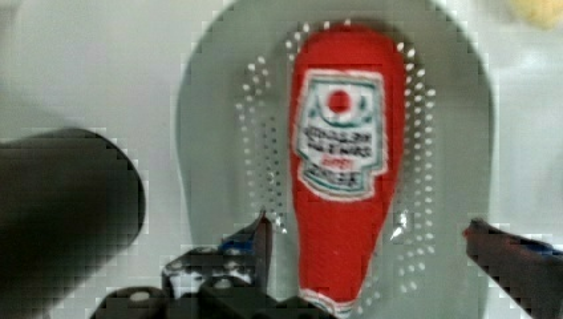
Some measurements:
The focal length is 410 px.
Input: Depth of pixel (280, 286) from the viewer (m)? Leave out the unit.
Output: 0.273
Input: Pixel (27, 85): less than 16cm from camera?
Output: no
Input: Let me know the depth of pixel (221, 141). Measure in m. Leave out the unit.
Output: 0.270
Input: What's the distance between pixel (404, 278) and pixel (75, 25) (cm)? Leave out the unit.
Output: 27.1
